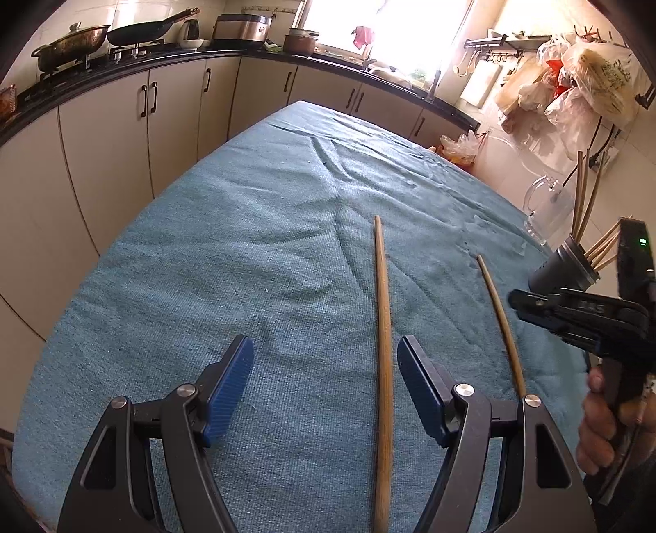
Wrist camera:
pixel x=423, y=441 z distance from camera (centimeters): 11
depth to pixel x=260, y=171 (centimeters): 23
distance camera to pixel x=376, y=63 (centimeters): 118
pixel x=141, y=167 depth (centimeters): 74
